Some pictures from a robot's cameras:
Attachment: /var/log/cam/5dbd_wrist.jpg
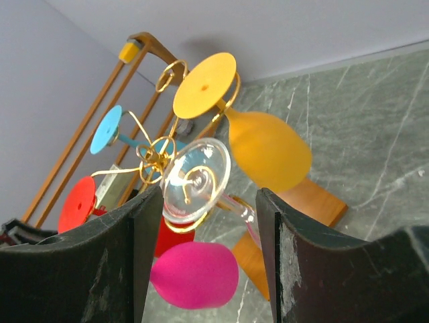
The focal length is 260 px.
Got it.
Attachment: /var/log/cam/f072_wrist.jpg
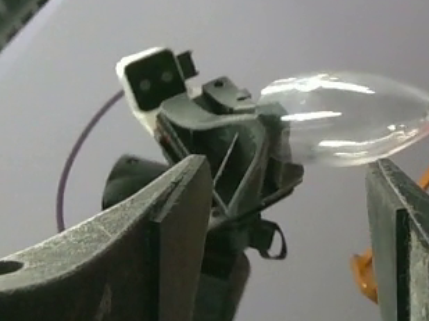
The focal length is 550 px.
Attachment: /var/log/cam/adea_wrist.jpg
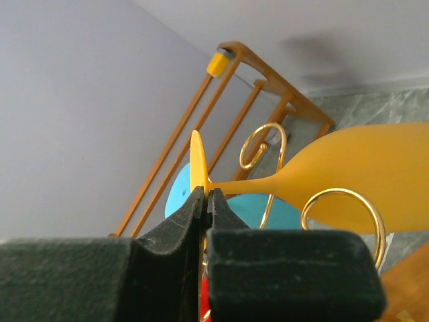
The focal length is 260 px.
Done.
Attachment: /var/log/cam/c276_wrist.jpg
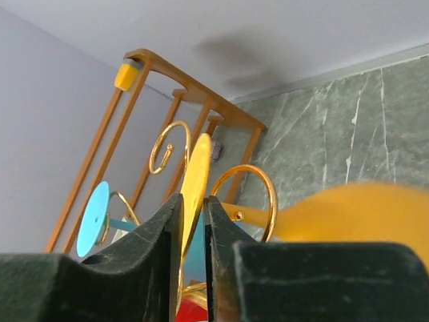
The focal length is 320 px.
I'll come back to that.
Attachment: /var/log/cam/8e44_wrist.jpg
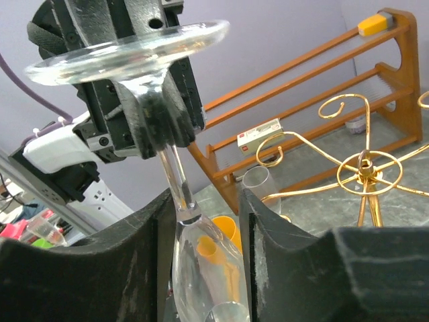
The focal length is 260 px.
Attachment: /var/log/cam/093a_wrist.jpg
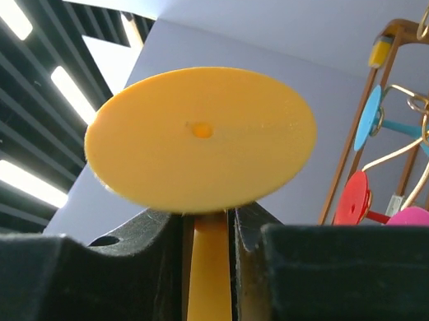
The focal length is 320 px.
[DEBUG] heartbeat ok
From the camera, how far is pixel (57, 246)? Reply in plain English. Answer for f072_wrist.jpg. Measured from the camera, pixel (57, 246) is 9.8 cm away.
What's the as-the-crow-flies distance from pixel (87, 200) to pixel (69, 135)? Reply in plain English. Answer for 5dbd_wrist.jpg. In the real scene, pixel (87, 200) and pixel (69, 135) are separated by 54.1 cm, point to point.
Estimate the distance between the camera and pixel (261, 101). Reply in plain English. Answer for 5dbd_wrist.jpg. The distance between the camera and pixel (261, 101) comes out to 70.0 cm.
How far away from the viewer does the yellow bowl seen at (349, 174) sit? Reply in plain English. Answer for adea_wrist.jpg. The yellow bowl seen at (349, 174) appears at a camera distance of 16.1 cm.
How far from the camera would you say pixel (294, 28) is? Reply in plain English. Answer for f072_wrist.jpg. The distance from the camera to pixel (294, 28) is 86.3 cm.
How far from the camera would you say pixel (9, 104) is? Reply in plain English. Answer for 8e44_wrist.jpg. The z-distance from the camera to pixel (9, 104) is 69.7 cm.
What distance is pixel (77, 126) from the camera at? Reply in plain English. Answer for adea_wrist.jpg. The picture puts pixel (77, 126) at a depth of 66.0 cm.
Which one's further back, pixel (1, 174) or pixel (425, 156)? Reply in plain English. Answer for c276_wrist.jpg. As for pixel (1, 174) and pixel (425, 156), the farther away is pixel (1, 174).
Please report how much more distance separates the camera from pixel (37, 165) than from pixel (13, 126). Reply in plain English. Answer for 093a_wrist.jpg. The depth of pixel (37, 165) minus the depth of pixel (13, 126) comes out to 40.3 cm.
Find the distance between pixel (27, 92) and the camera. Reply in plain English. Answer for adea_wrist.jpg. The distance from the camera to pixel (27, 92) is 60.3 cm.
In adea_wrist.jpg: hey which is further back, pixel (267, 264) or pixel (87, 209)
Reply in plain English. Comparing how far pixel (267, 264) and pixel (87, 209) are from the camera, the farther is pixel (87, 209).
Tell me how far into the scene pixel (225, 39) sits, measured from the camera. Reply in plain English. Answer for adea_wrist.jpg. Looking through the camera, pixel (225, 39) is about 67.6 cm away.
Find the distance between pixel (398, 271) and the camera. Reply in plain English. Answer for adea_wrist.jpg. The camera sees pixel (398, 271) at a depth of 37.6 cm.
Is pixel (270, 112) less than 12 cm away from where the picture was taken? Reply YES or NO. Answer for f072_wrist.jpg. NO
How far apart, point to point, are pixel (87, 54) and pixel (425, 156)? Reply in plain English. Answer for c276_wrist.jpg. The segment joining pixel (87, 54) and pixel (425, 156) has a length of 73.2 cm.
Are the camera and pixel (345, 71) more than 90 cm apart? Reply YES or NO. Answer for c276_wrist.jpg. NO
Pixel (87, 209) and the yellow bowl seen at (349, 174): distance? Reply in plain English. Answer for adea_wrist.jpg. The Euclidean distance from pixel (87, 209) to the yellow bowl seen at (349, 174) measures 70.3 cm.
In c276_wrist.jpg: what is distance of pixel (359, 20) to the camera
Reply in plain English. The picture puts pixel (359, 20) at a depth of 48.2 cm.
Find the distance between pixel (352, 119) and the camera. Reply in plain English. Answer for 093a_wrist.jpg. Seen from the camera, pixel (352, 119) lies at a depth of 83.9 cm.
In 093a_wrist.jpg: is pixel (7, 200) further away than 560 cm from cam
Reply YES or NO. NO
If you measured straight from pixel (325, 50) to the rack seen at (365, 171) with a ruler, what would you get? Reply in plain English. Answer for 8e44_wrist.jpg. Pixel (325, 50) and the rack seen at (365, 171) are 41.1 cm apart.
